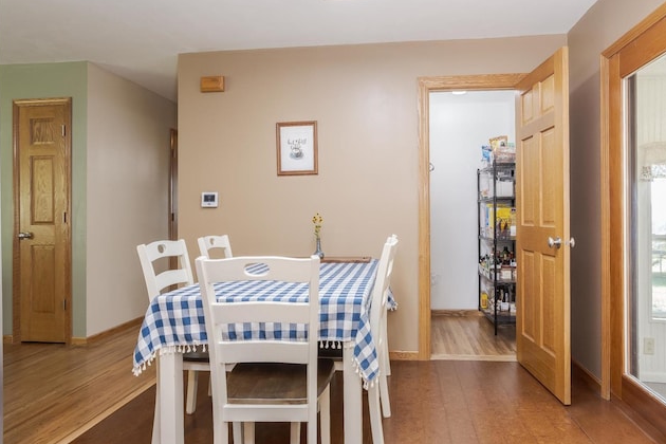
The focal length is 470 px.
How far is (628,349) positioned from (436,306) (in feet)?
8.41

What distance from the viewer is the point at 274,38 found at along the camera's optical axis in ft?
11.3

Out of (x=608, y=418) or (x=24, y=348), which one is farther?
(x=24, y=348)

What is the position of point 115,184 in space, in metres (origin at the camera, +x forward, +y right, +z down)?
(4.31, -1.99, -0.34)

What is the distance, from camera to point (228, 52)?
3663mm

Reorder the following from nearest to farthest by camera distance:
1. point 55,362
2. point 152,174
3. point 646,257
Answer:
point 646,257 → point 55,362 → point 152,174

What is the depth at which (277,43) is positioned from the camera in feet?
11.6

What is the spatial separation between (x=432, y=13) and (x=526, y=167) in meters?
1.17

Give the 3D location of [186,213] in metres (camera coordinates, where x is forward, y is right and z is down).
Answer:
(3.73, -1.16, -0.07)

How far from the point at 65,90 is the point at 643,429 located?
4.64m

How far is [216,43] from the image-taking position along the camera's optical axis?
11.6 ft

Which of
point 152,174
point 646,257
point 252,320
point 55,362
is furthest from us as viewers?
point 152,174

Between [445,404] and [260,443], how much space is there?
1.04 meters

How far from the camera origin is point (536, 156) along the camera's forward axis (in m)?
2.90

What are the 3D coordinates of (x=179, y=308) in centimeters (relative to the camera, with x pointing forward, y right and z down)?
(173, -57, 32)

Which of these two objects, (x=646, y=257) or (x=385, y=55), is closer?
(x=646, y=257)

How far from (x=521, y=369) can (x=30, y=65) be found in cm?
458

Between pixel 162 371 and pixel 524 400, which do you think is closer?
pixel 162 371

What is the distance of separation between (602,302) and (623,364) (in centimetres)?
34

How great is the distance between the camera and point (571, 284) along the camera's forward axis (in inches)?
126

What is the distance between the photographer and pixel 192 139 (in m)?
3.70

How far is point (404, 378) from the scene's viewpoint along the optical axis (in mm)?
3021

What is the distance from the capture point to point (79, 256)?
12.9ft
